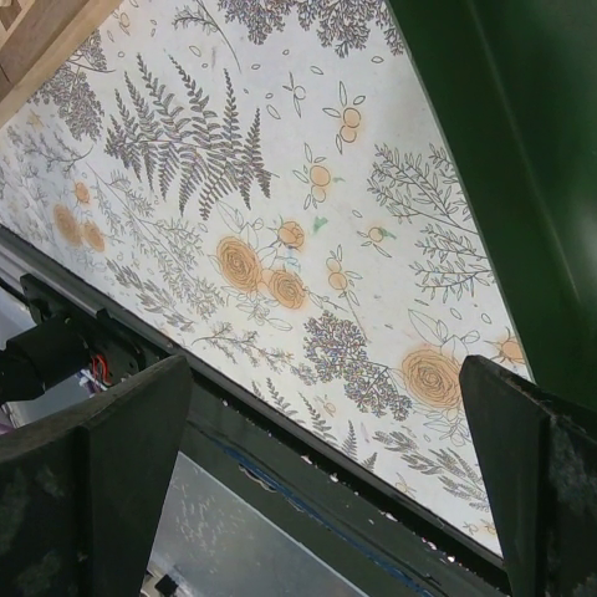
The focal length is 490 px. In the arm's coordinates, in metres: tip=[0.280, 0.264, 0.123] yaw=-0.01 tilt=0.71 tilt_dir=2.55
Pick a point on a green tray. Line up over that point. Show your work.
Green tray: pixel (578, 106)
Where the gripper would land: (463, 250)
Offset right in the image: about 0.037 m
Offset up in the image: about 0.066 m
Image right, in the arm's axes = (cos(yaw), sin(yaw)) = (cos(-0.01), sin(-0.01)) = (1.000, -0.010)
Image up, in the arm's axes = (-sin(yaw), cos(yaw)) = (0.010, 1.000)
Move = offset right * image right + offset up * image up = 0.037 * (1.000, -0.010) + 0.066 * (0.010, 1.000) = (0.038, 0.066) m
Target = tip + move = (0.280, 0.264) + (0.038, 0.066) = (0.318, 0.330) m
Length of the move = sqrt(0.038^2 + 0.066^2) = 0.076 m
Lined up before moving (within 0.02 m)? 0.076 >= 0.02, so no
